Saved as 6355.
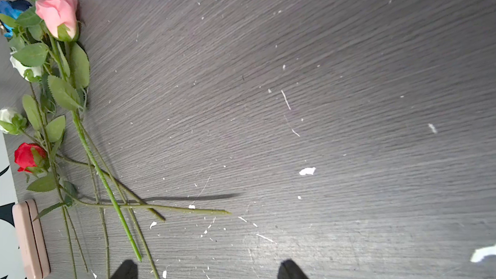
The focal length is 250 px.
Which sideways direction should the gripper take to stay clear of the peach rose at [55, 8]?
Right.

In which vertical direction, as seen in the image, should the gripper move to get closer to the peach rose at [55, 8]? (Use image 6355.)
Up.

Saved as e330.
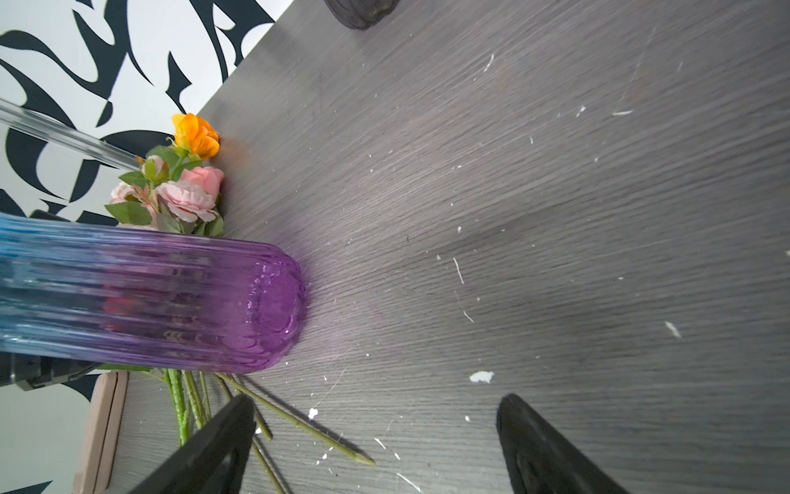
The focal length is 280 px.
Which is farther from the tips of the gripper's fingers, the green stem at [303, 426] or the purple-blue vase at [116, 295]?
The purple-blue vase.

